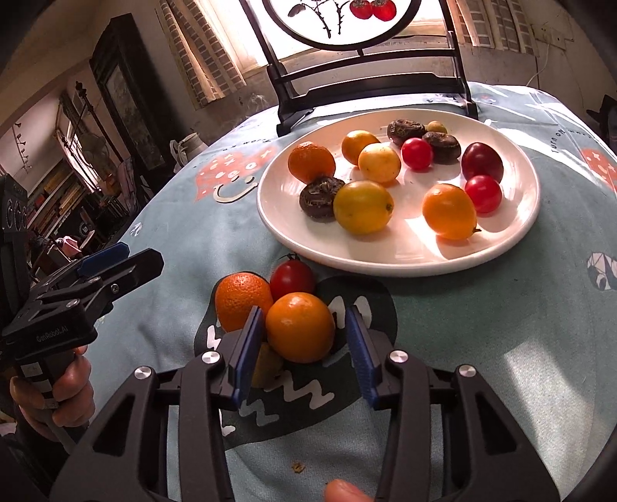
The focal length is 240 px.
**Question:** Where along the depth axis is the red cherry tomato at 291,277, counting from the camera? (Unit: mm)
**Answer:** 142mm

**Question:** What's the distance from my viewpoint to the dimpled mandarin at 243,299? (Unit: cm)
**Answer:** 12.9cm

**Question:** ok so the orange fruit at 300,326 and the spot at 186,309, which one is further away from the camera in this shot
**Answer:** the spot at 186,309

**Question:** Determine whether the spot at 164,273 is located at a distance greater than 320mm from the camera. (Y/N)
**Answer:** N

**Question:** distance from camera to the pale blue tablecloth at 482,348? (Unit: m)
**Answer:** 0.090m

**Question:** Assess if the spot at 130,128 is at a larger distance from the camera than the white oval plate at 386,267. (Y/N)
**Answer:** Y

